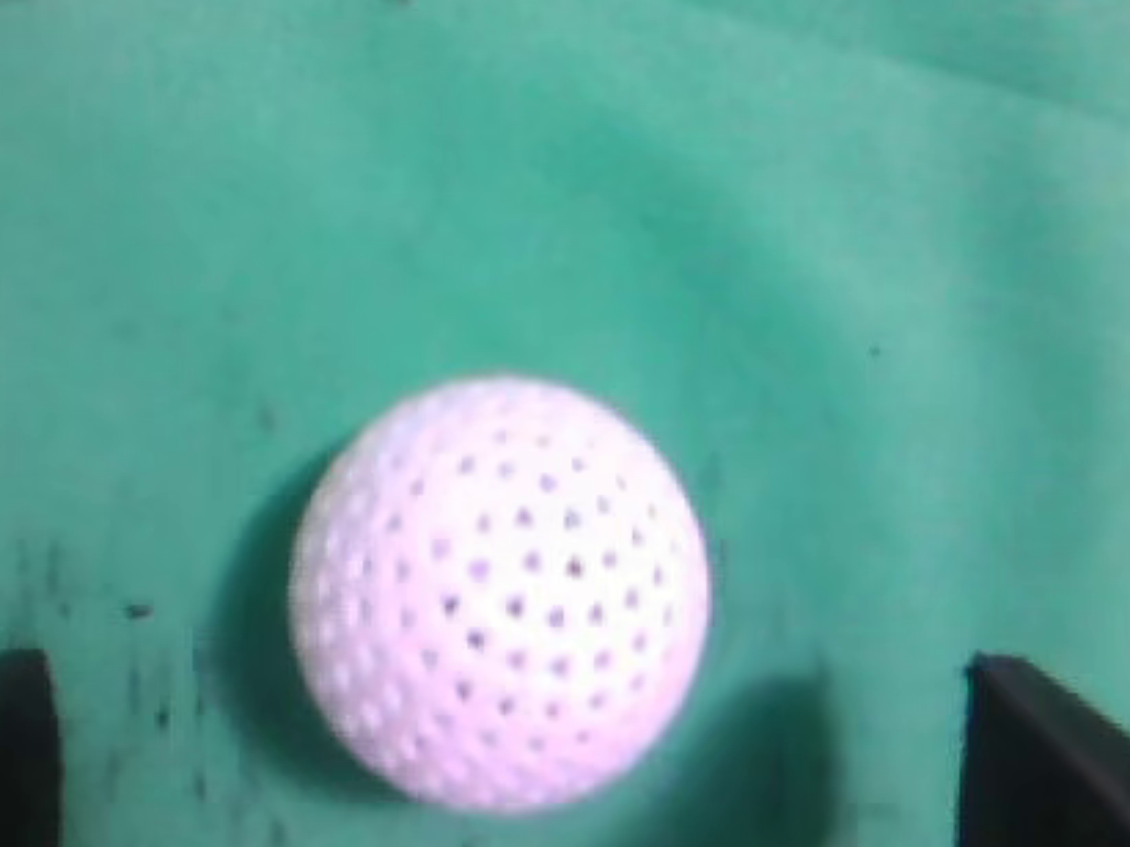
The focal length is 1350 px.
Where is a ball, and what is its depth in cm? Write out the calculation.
Pixel: (499, 592)
Edge pixels: (500, 378), (500, 812)
Apparent size = 812 − 378 = 434 px
Real size ≈ 4.0 cm
Depth = focal length × real size ÷ apparent size = 1350 × 4.0 ÷ 434 = 12.4 cm
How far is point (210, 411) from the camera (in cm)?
15.1
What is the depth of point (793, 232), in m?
0.15
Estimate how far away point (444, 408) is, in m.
0.13
